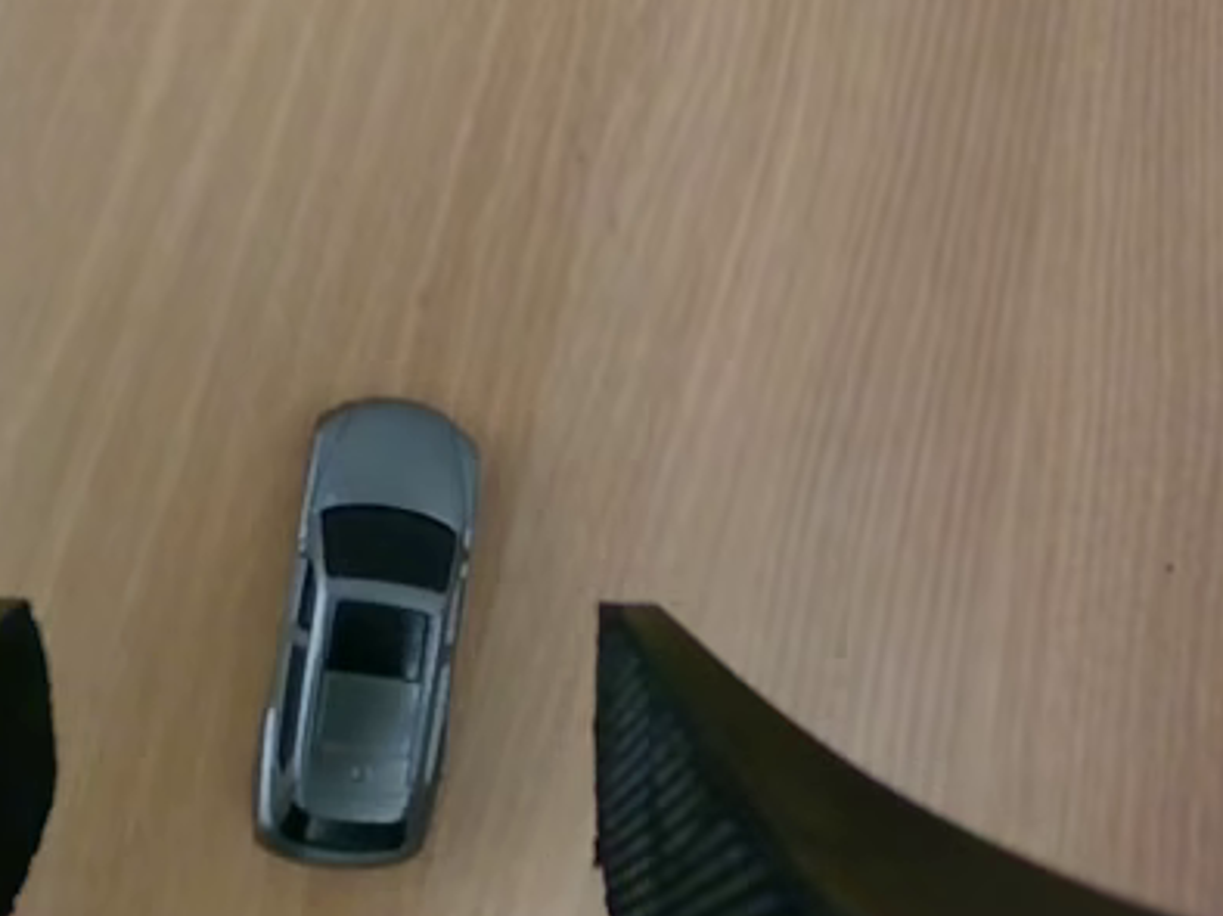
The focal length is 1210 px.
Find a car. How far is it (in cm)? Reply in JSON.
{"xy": [349, 759], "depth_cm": 16.5}
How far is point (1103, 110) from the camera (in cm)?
22.8
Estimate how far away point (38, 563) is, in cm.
18.5
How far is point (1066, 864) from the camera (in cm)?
19.7
